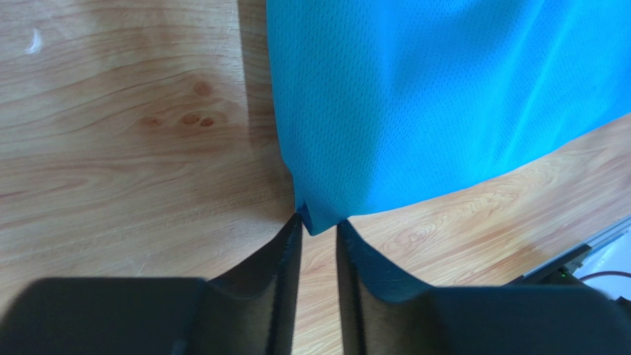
Prompt: Less than 200 mm from the camera: is that where the point at x=164, y=152 is? (yes/no)
Response: Yes.

Prompt: How much more depth does the point at x=255, y=200 have than the point at x=317, y=37, in mm? A rough figure will do.
Response: 45

Prompt: Verify: the point at x=391, y=250 has smaller depth from the camera than the point at x=567, y=274. (yes/no)
Response: Yes.

